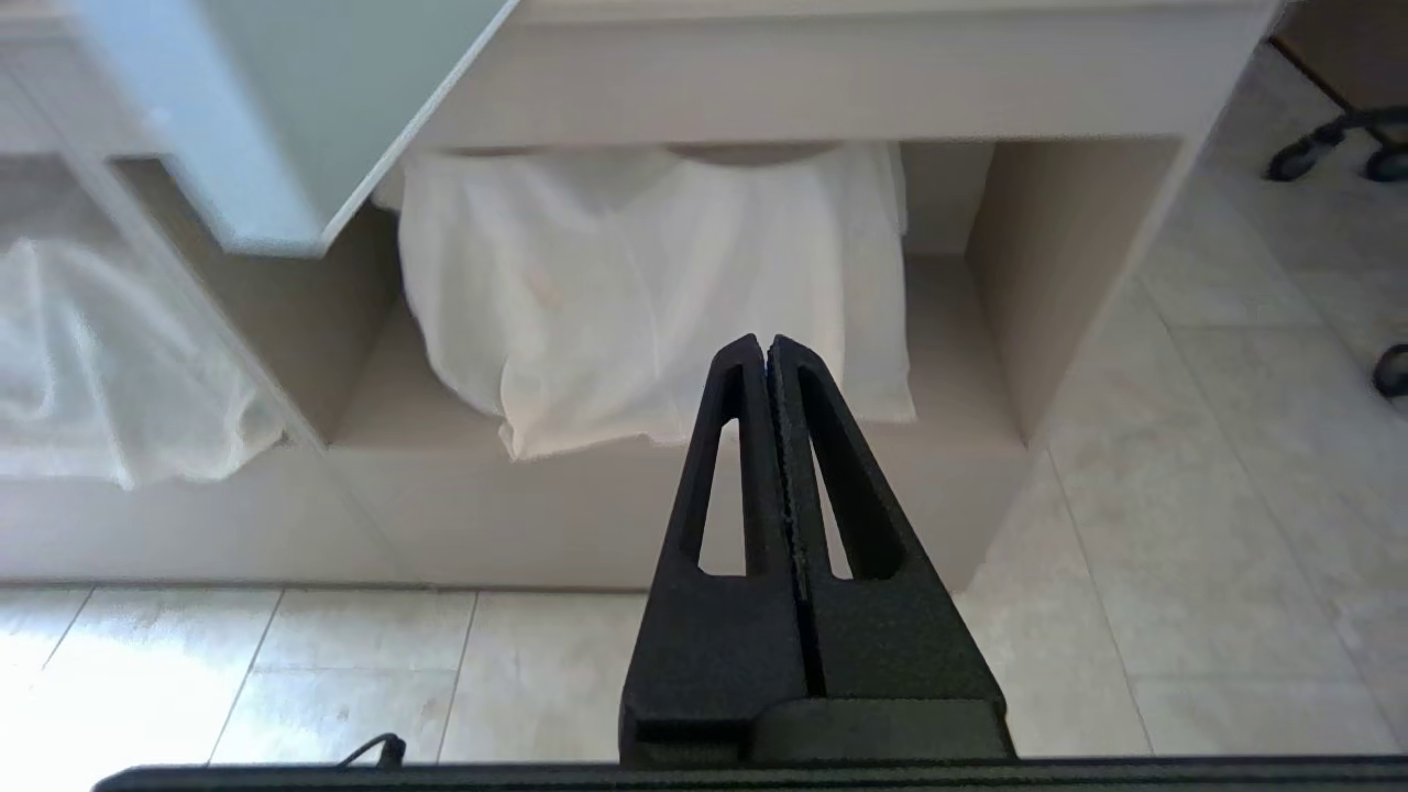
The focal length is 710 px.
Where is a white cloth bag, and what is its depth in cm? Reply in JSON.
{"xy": [598, 262], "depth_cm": 72.4}
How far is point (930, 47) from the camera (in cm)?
46.0
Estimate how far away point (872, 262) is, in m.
0.738
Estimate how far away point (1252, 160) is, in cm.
172.3
